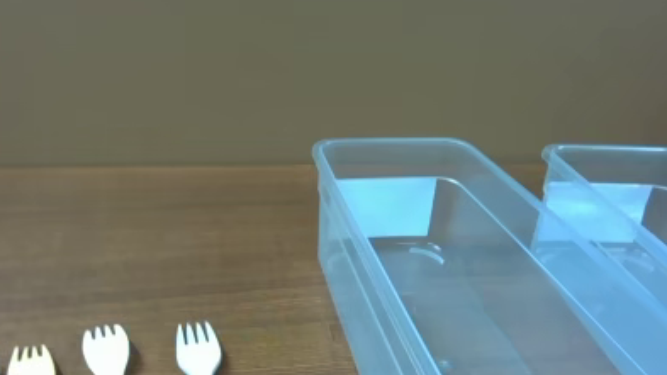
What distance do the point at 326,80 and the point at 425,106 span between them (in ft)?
0.396

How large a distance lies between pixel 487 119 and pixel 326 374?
421mm

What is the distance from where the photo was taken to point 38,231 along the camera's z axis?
0.471m

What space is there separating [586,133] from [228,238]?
474 mm

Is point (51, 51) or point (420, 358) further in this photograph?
point (51, 51)

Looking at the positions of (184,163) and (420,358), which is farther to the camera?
(184,163)

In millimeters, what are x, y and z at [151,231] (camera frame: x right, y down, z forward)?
(-165, 40, 487)

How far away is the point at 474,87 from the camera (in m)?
0.647

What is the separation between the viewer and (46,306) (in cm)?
38.0

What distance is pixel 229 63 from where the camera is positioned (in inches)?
22.81

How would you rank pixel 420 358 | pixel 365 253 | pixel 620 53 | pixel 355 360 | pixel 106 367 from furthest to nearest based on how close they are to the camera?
pixel 620 53
pixel 355 360
pixel 106 367
pixel 365 253
pixel 420 358

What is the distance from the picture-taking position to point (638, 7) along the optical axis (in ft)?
2.093

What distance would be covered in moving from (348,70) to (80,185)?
310 millimetres

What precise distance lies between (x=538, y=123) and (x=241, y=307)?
1.493 ft

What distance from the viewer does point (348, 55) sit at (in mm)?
601

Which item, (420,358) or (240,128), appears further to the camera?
(240,128)

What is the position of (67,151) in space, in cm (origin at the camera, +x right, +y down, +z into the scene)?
(-29.4, -3.9, 58.9)

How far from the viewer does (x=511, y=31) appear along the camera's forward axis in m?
0.623

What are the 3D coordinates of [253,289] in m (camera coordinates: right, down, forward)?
(-0.062, 0.079, 0.421)

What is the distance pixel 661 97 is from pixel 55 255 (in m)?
0.701

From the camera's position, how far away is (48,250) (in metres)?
0.445

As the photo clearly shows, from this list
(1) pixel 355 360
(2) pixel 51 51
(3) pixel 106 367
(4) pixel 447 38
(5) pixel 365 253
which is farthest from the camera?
(4) pixel 447 38

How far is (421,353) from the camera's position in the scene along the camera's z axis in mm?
223
